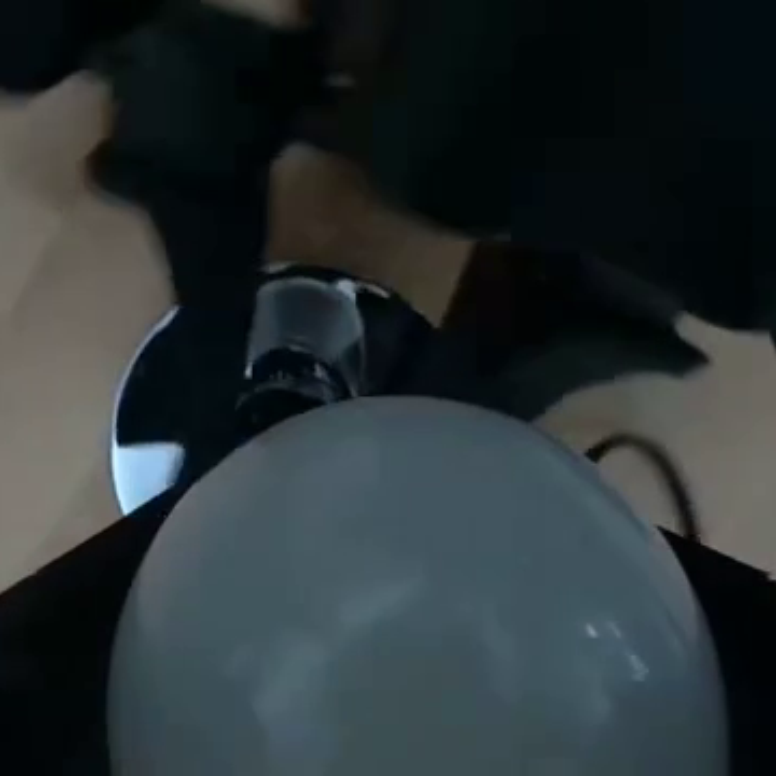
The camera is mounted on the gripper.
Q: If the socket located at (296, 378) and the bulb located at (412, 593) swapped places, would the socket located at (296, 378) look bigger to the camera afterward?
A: Yes
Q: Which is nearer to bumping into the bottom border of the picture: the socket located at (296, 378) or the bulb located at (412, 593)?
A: The bulb
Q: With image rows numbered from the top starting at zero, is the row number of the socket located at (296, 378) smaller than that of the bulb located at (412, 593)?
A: Yes
